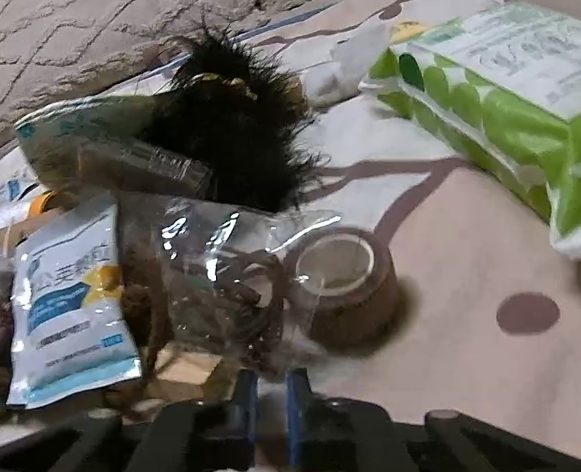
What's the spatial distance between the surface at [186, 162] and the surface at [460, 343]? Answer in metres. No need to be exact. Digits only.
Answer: 0.15
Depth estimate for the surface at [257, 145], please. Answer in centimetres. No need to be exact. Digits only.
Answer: 27
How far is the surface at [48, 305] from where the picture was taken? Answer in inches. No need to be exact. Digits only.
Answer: 8
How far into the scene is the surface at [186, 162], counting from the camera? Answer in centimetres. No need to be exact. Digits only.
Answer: 23
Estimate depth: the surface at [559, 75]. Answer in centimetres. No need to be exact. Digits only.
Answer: 18
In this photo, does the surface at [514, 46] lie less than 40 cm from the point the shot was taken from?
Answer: yep
